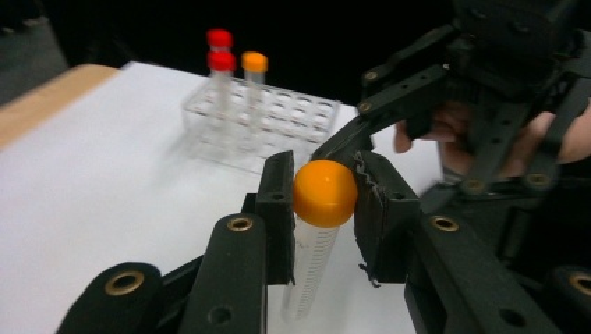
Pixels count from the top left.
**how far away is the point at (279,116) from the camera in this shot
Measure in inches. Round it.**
roughly 13 in

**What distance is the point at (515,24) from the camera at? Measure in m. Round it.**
roughly 0.13 m

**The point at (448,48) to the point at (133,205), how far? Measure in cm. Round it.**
roughly 30 cm

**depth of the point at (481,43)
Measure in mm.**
roughly 155 mm

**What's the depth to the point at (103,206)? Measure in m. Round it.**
roughly 0.29 m

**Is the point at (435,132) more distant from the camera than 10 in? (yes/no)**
no

